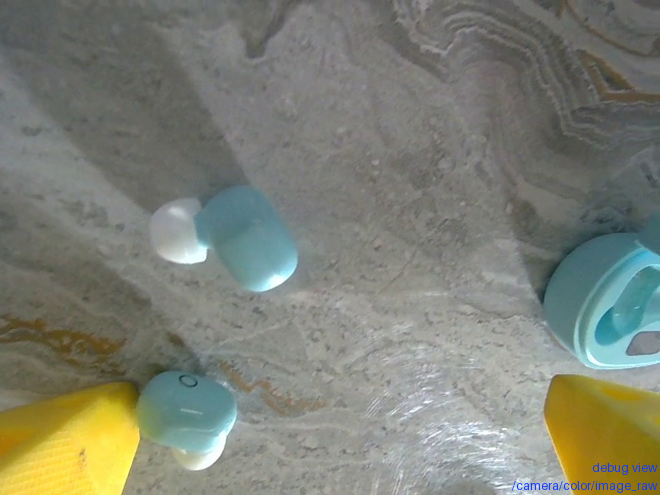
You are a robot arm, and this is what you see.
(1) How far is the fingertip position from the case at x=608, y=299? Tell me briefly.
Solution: The fingertips are 74 mm from the case at x=608, y=299.
